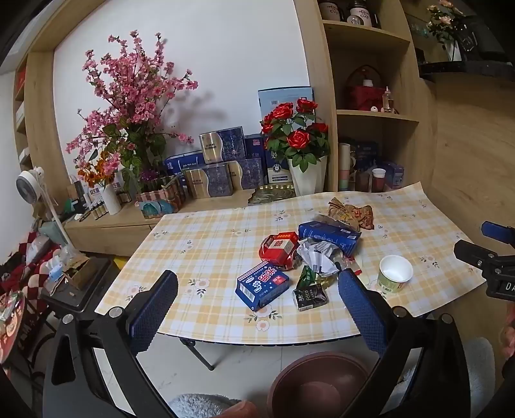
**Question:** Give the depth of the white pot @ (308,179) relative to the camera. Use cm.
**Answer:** 78.0 cm

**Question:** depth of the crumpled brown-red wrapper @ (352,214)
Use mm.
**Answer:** 553 mm

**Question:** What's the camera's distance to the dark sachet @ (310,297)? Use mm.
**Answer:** 371 mm

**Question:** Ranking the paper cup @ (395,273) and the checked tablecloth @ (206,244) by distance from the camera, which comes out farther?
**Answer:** the checked tablecloth

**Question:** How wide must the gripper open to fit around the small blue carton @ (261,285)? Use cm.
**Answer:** 10.9 cm

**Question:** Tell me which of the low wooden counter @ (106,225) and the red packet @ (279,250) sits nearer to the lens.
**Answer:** the red packet

